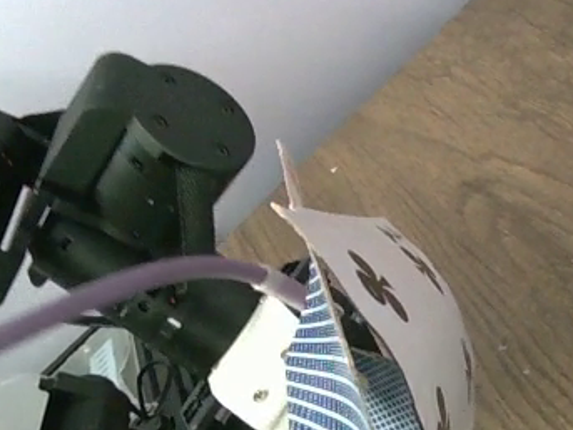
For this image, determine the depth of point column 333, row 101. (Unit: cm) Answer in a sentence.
In this image, the depth of point column 333, row 101 is roughly 78.5 centimetres.

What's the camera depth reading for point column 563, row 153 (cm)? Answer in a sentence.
The range from the camera to point column 563, row 153 is 49.0 centimetres.

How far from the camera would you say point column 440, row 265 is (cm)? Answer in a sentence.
Measured from the camera, point column 440, row 265 is 51.0 centimetres away.

